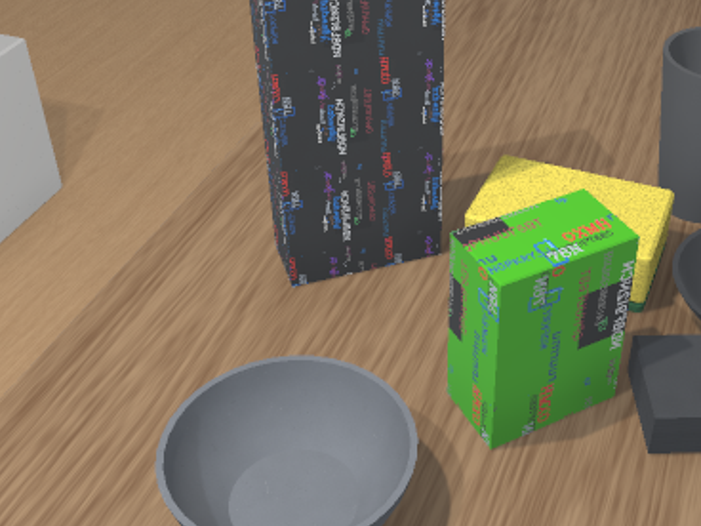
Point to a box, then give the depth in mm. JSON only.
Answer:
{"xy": [351, 84], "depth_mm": 498}

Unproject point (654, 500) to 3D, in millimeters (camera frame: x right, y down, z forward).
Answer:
(130, 102, 441)

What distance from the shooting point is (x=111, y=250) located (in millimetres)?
1761

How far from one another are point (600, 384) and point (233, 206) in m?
0.25

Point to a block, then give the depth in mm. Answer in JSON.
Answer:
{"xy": [682, 393], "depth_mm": 454}

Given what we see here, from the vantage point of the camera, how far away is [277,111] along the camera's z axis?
0.49 metres

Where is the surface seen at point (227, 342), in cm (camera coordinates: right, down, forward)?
(-6.1, 3.9, 53.2)

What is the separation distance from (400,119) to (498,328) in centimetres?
14.1

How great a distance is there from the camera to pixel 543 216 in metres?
0.44

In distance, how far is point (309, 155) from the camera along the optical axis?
0.52 m

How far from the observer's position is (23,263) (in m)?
1.74

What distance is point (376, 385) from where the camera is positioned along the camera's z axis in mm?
453

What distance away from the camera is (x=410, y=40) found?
19.38 inches

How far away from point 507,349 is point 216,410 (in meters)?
0.13

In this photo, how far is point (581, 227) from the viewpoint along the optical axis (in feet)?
1.42
